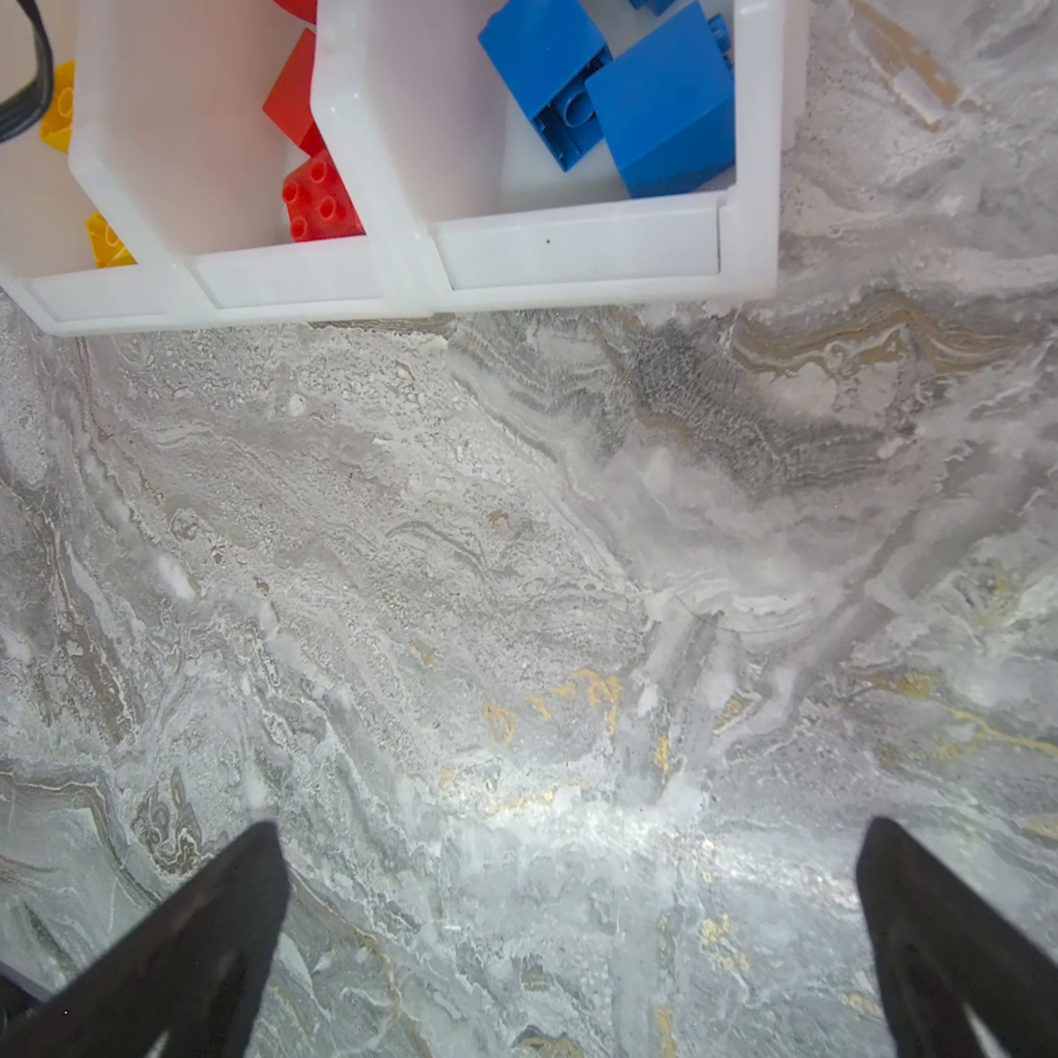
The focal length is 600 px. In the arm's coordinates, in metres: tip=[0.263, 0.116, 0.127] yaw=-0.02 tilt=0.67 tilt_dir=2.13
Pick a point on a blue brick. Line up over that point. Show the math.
Blue brick: at (540, 38)
Going straight down, the gripper lands at: (699, 701)
Offset right in the image ≈ -0.038 m
Offset up in the image ≈ 0.202 m
Image right, in the arm's axes = (cos(yaw), sin(yaw)) = (cos(-0.02), sin(-0.02)) = (1.000, -0.020)
Image up, in the arm's axes = (-sin(yaw), cos(yaw)) = (0.020, 1.000)
Move = offset right * image right + offset up * image up = -0.038 * (1.000, -0.020) + 0.202 * (0.020, 1.000) = (-0.034, 0.203) m
Target = tip + move = (0.263, 0.116) + (-0.034, 0.203) = (0.229, 0.319) m
Length of the move = sqrt((-0.034)^2 + 0.203^2) = 0.206 m
Already lined up (within 0.02 m)? 0.206 >= 0.02, so no
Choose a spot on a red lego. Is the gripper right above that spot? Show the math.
Red lego: at (288, 112)
Going straight down, the gripper lands at: (699, 701)
Offset right in the image ≈ -0.169 m
Offset up in the image ≈ 0.229 m
Image right, in the arm's axes = (cos(yaw), sin(yaw)) = (cos(-0.02), sin(-0.02)) = (1.000, -0.020)
Image up, in the arm's axes = (-sin(yaw), cos(yaw)) = (0.020, 1.000)
Move = offset right * image right + offset up * image up = -0.169 * (1.000, -0.020) + 0.229 * (0.020, 1.000) = (-0.164, 0.232) m
Target = tip + move = (0.263, 0.116) + (-0.164, 0.232) = (0.099, 0.348) m
Length of the move = sqrt((-0.164)^2 + 0.232^2) = 0.284 m
Lined up (within 0.02 m)? 0.284 >= 0.02, so no
